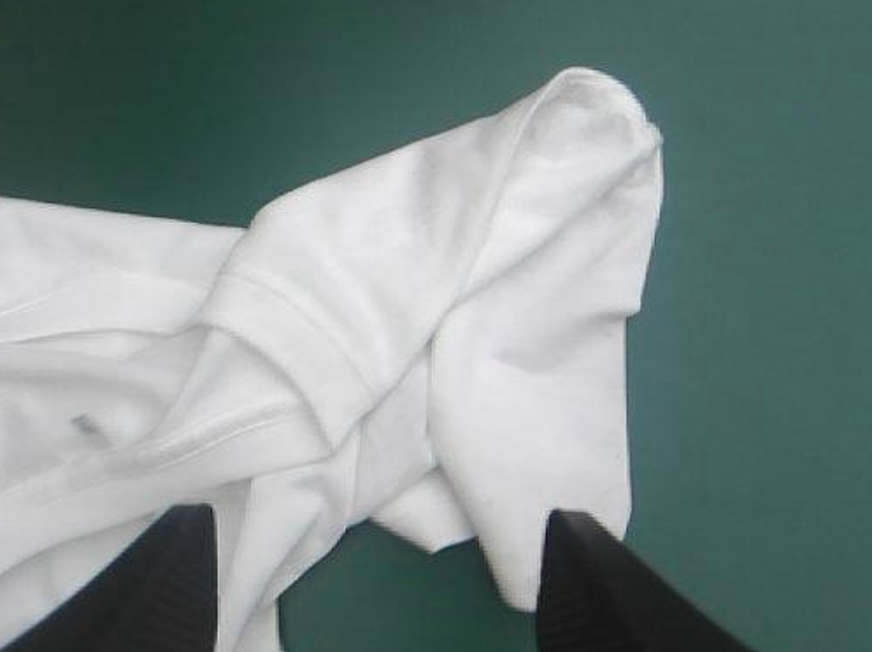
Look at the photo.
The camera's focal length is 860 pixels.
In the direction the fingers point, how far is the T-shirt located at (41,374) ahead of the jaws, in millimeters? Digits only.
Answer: 185
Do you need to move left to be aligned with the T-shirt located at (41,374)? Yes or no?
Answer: yes
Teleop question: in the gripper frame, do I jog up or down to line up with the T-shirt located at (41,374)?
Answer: down
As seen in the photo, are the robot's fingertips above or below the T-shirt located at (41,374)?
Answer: below
